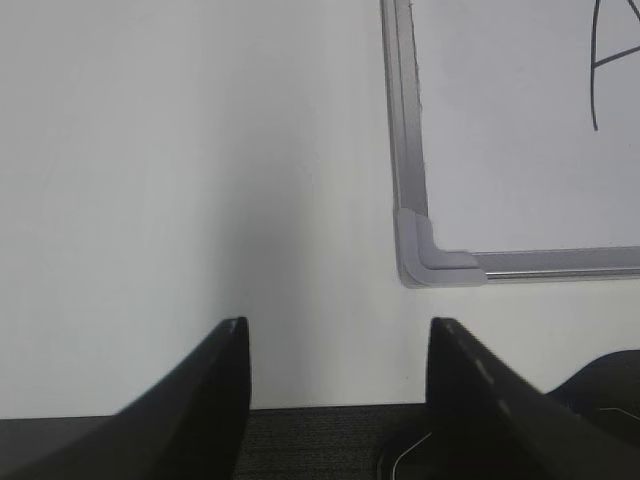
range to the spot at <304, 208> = 31.2 centimeters
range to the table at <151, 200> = 32.1 centimeters
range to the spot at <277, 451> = 32.9 centimeters
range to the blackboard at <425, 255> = 29.3 centimeters
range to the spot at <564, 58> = 32.2 centimeters
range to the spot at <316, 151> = 32.1 centimeters
